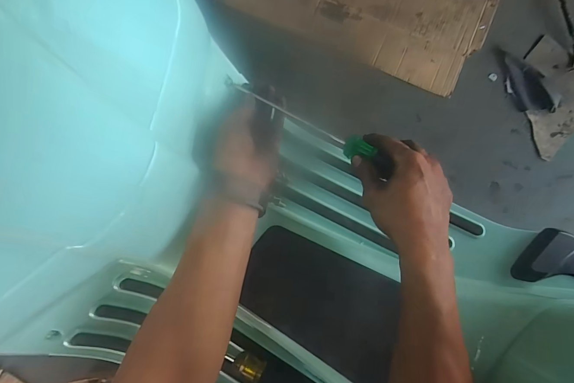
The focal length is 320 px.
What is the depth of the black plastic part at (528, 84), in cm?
92.2
